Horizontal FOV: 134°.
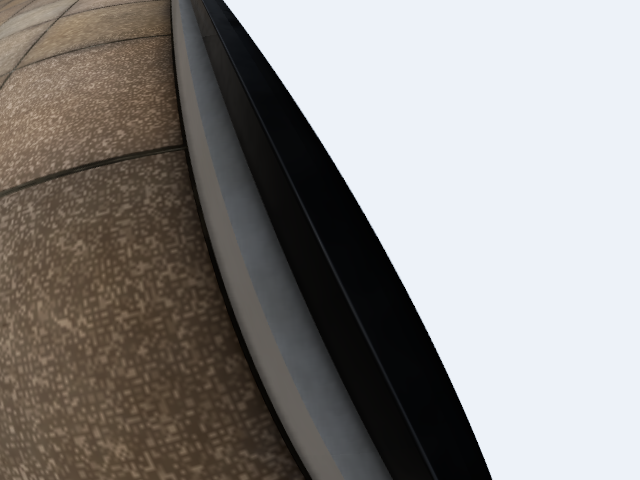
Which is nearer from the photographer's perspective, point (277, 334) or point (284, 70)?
point (277, 334)

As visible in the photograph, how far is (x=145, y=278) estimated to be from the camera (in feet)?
0.661

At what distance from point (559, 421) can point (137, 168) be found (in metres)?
0.373

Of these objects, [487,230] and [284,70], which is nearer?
[487,230]

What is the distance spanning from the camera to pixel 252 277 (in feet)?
0.447

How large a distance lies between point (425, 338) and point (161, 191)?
0.877 ft

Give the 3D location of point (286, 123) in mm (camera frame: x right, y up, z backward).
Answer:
(-19, 66, -144)

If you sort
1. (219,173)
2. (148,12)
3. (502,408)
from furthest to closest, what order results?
(148,12)
(219,173)
(502,408)

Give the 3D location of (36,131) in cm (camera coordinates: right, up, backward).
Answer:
(-39.3, 15.0, -20.9)

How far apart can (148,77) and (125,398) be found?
44.1 centimetres

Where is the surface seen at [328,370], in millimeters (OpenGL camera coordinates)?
(4, -65, -125)

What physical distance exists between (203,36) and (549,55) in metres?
0.340

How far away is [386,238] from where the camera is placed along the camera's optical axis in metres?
0.120

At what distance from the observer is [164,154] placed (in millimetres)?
269

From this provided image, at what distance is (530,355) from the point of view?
0.220 ft

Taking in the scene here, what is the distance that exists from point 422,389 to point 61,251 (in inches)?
11.83

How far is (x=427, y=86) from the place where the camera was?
0.082 meters

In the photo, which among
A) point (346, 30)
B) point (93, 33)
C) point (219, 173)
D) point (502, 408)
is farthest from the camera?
point (93, 33)

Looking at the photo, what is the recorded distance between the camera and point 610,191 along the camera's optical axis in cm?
4.0

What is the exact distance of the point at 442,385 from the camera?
98 millimetres

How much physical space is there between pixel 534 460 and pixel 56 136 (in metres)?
0.514

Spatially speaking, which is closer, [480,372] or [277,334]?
[480,372]

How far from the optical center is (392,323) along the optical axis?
10.5cm
